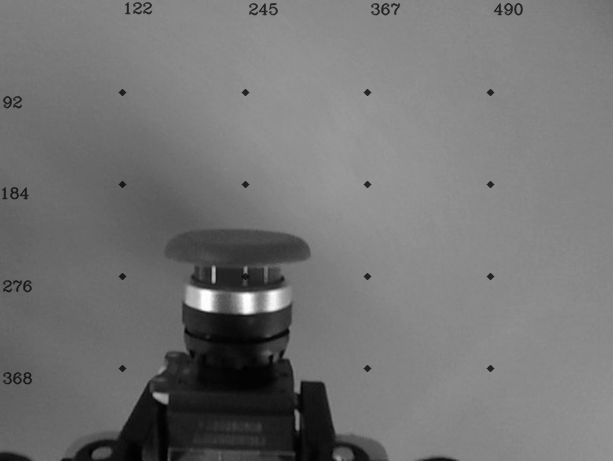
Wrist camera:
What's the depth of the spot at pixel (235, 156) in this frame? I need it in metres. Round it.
0.40 m
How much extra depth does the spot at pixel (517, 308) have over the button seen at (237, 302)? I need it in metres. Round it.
0.30 m
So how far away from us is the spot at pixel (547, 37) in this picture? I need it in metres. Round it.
0.40 m
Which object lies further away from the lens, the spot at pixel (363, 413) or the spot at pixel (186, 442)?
the spot at pixel (363, 413)
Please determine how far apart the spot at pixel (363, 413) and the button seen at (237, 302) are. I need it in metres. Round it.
0.34 m
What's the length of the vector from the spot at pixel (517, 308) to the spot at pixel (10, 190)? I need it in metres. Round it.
0.40 m
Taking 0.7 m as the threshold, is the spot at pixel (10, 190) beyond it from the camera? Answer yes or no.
no
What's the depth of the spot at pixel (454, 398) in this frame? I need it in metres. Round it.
0.44 m
